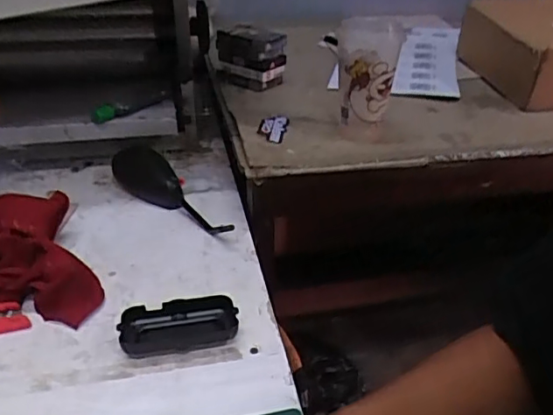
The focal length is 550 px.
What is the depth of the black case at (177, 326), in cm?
53.8
